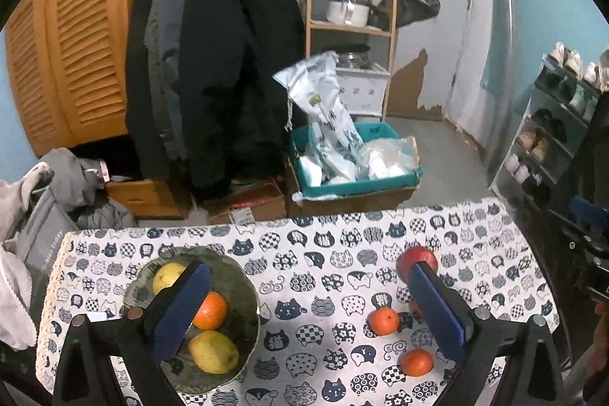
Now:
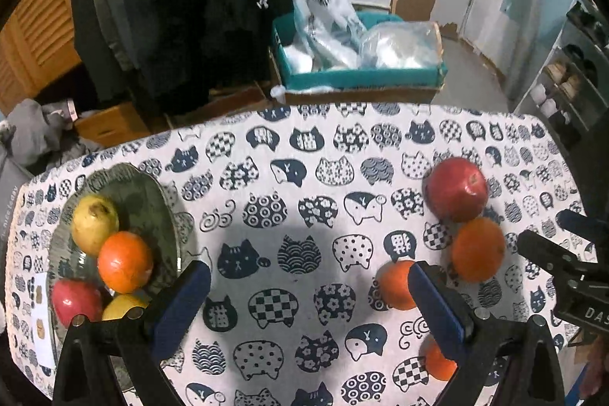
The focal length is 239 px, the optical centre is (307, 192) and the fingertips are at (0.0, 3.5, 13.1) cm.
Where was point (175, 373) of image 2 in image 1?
[237, 383]
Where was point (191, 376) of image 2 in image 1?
[251, 383]
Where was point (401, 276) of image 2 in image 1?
[382, 317]
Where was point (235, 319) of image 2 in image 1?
[287, 342]
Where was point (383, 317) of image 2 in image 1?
[373, 341]
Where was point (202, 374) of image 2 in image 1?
[260, 381]
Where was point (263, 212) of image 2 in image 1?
[302, 283]
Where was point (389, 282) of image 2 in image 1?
[375, 321]
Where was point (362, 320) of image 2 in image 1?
[360, 342]
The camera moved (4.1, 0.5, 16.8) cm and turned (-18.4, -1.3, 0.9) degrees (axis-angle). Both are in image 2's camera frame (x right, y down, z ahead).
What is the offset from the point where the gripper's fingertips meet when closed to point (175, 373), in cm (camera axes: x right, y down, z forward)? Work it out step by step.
Match in image 1: (237, 383)
Lens distortion: significant, but it mostly cancels in the depth
With the camera's turn undone = (237, 383) rotated by (18.4, 1.3, -0.9) degrees = (256, 280)
Disparity in y = 280 - 373 = -93 px
Pixels from centre = 280 - 192 = 88 px
Depth = (focal length * move down - pixels from centre * move ahead) / disparity = (239 * 0.5 - 88 * 16.8) / (-93) = (119.5 - 1478.4) / (-93) = -1358.9 / (-93) = 14.6 cm
Right of the camera: about -12.2 cm
Down from the camera: about 16.5 cm
Offset = (right, down, depth) - fingertips = (-12.2, 16.5, 14.6) - (0.0, 3.5, 13.1) = (-12.2, 13.0, 1.5) cm
Between the fingers? no
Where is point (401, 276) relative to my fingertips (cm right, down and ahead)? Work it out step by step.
Match in image 1: (382, 317)
Lens distortion: too large to triangulate
Depth by eye: about 17.4 cm
Right of the camera: about 7.6 cm
Down from the camera: about 6.8 cm
Offset = (right, down, depth) - fingertips = (7.6, 6.8, 17.4) - (0.0, 3.5, 13.1) = (7.6, 3.3, 4.3) cm
Between the fingers? no
